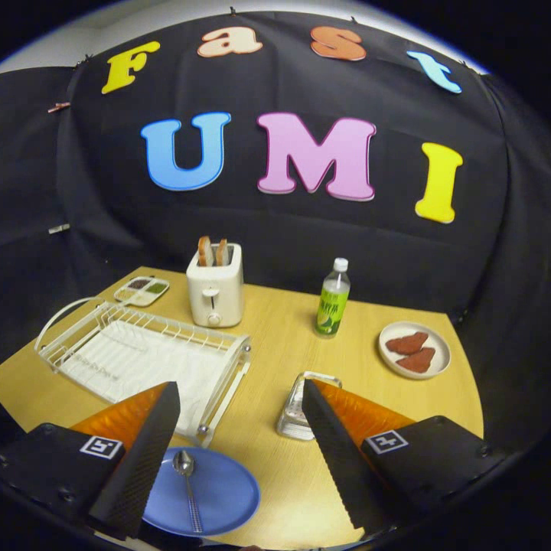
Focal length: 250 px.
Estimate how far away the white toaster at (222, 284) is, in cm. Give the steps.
Physical size ≈ 12.3 cm
Opposite edges: (187, 286), (242, 284)
Size in pixels = √((242 - 187)² + (286 - 284)²) = 55 px
Depth = focal length · physical size / size in pixels = 250 · 12.3 / 55 = 55.9 cm
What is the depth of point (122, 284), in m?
0.80
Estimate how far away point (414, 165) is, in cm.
50.2
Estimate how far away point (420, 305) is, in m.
0.73
